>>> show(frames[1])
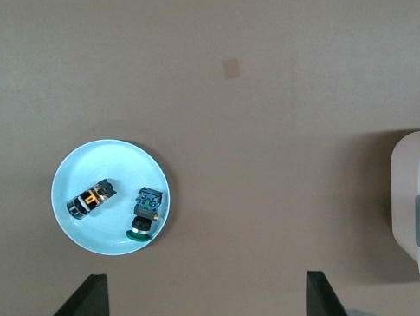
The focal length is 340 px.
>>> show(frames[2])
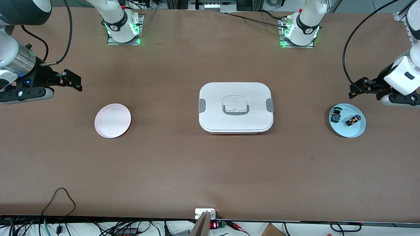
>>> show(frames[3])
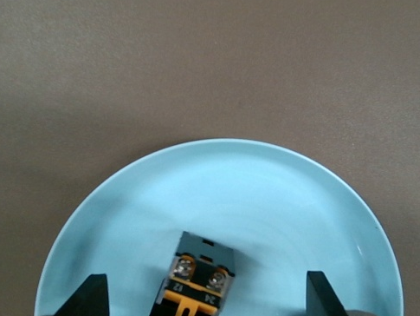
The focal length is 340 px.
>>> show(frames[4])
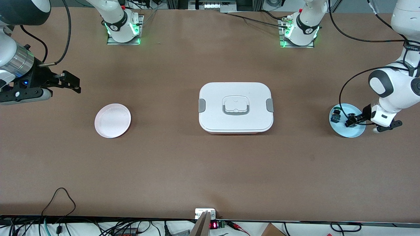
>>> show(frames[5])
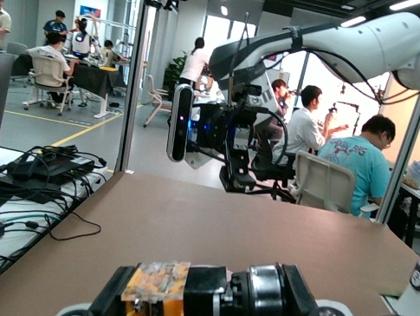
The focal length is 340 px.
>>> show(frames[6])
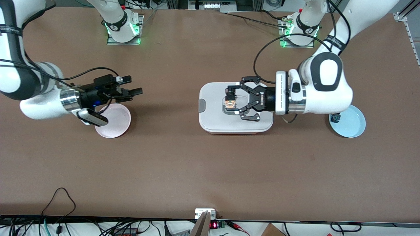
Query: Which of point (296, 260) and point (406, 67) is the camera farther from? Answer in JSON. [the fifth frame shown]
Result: {"estimate": "point (296, 260)"}
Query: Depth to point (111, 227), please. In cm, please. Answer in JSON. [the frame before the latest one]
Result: {"estimate_cm": 104.9}
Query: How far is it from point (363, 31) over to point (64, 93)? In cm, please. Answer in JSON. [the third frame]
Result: {"estimate_cm": 16.5}
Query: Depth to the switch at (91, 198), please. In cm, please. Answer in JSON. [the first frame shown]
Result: {"estimate_cm": 51.7}
